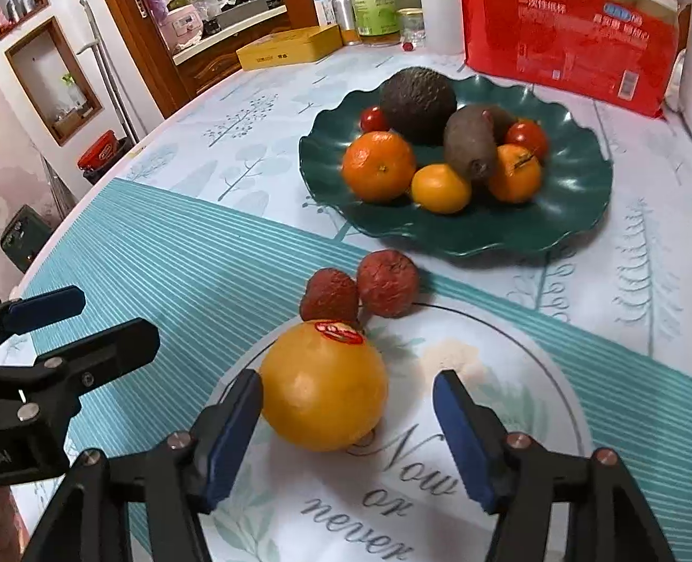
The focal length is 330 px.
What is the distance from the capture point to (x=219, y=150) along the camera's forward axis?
1.062 ft

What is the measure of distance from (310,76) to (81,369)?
0.47 m

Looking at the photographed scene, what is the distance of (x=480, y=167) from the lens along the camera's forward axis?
0.487 feet

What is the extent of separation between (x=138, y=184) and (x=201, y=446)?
380mm

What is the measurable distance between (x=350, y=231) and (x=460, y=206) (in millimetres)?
72

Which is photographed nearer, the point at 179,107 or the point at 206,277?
the point at 206,277

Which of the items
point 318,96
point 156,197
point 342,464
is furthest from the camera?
point 318,96

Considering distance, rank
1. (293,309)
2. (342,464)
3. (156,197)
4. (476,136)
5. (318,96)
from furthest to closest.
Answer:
1. (318,96)
2. (156,197)
3. (293,309)
4. (476,136)
5. (342,464)

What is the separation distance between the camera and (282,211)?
237 millimetres

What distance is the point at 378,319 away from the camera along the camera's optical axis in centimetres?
17.1

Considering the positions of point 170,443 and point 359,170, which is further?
point 359,170

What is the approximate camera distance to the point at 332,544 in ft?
0.36

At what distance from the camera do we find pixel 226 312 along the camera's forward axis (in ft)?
0.64

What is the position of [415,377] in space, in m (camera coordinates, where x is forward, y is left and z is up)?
(0.149, -0.033, -0.046)

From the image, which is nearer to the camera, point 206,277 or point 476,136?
point 476,136

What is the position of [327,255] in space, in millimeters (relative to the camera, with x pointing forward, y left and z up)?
(203, 12, 16)

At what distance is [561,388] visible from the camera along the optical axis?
128mm

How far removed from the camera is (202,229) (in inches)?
9.72

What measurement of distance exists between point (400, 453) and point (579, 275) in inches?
5.61

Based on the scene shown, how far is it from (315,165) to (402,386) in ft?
0.54

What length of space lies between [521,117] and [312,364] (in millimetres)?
279

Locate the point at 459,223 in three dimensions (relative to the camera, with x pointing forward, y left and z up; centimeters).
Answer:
(18.9, -6.9, 3.5)

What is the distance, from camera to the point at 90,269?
0.861 feet
